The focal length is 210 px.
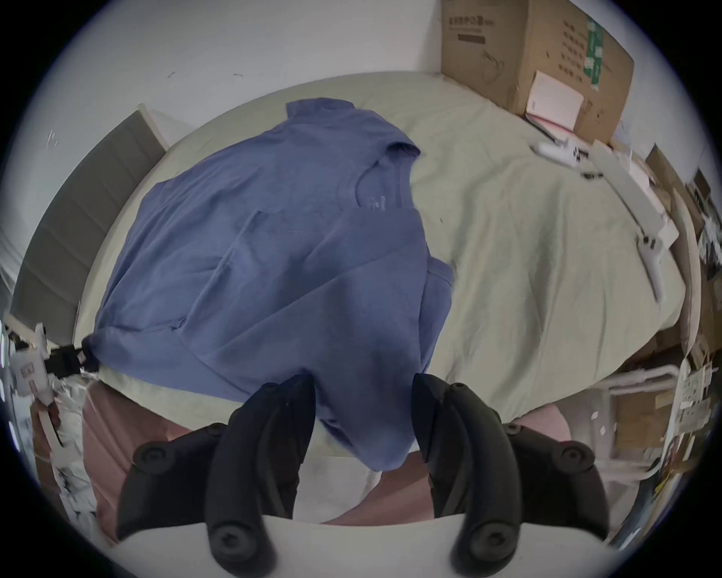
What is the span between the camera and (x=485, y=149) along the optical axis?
0.25 m

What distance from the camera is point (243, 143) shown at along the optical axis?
328 millimetres

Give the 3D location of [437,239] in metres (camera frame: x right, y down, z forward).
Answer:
(0.070, -0.045, 0.183)

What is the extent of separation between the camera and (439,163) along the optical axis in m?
0.23

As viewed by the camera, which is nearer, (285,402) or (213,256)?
(285,402)

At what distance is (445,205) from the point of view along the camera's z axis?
0.656ft

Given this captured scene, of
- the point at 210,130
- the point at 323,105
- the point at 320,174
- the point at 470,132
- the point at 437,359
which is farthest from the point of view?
the point at 210,130

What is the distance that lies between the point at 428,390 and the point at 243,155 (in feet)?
1.46

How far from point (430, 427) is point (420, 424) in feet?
0.05

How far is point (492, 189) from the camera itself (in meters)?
0.21

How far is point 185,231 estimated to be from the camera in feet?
0.77

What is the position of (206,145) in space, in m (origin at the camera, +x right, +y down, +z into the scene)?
(-0.459, -0.426, 0.429)

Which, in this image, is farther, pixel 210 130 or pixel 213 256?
pixel 210 130

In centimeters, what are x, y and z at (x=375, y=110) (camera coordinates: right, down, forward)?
(3.1, -36.3, 33.5)

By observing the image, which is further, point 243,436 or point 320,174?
point 320,174

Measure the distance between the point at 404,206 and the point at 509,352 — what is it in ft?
0.54

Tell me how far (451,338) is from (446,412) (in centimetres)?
6.6

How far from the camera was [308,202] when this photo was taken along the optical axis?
0.22m

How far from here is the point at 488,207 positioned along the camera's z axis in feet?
0.64

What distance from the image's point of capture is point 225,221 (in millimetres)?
226

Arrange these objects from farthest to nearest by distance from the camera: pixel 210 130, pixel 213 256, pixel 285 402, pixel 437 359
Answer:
pixel 210 130, pixel 213 256, pixel 437 359, pixel 285 402

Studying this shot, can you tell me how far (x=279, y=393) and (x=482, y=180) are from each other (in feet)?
0.96

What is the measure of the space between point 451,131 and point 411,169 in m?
0.15
